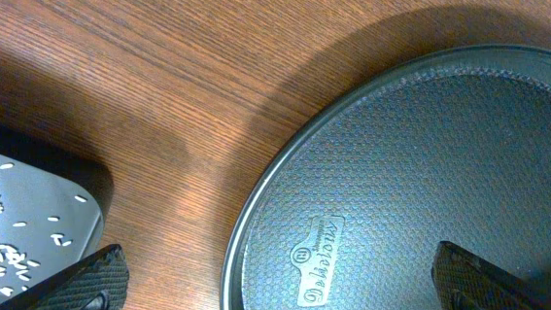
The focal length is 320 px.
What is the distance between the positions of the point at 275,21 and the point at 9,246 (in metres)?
0.227

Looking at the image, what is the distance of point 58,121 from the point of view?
195 millimetres

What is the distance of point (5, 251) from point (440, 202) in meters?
0.316

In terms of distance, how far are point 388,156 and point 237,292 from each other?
156mm

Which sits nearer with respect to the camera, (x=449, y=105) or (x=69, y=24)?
(x=69, y=24)

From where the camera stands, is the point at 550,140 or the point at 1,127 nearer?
the point at 1,127

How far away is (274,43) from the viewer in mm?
195

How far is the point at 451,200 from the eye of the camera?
25.1 centimetres

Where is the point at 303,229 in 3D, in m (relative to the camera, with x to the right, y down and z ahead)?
(0.022, 0.057, 0.241)

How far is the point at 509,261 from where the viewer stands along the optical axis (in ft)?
0.925

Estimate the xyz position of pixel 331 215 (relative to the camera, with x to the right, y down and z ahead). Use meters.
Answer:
(0.043, 0.046, 0.240)

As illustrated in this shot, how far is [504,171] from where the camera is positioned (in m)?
0.249

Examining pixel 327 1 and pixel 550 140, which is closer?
pixel 327 1

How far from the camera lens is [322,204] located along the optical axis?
23.6 cm

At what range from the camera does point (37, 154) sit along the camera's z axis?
0.613 feet

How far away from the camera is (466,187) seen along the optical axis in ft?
0.817

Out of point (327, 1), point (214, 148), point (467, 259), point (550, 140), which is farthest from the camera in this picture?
point (550, 140)

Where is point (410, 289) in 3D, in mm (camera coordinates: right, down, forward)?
(119, 118, 276)

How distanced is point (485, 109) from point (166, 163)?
233 mm

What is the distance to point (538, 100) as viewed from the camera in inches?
9.16

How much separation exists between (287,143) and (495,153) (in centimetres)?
16.8

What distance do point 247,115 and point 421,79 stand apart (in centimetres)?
12.1

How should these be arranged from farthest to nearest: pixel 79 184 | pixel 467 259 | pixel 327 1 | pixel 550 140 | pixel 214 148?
1. pixel 550 140
2. pixel 214 148
3. pixel 327 1
4. pixel 79 184
5. pixel 467 259
